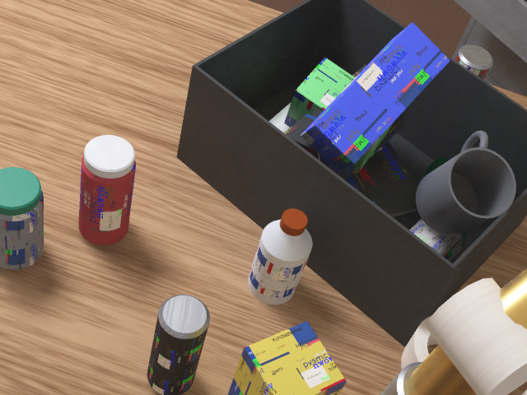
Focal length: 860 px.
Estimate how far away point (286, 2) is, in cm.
249.8
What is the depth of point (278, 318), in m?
1.056
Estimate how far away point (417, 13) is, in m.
2.586
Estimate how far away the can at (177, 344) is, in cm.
87.8
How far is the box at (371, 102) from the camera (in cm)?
105.6
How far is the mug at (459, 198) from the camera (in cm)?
107.5
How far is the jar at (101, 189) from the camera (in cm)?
99.2
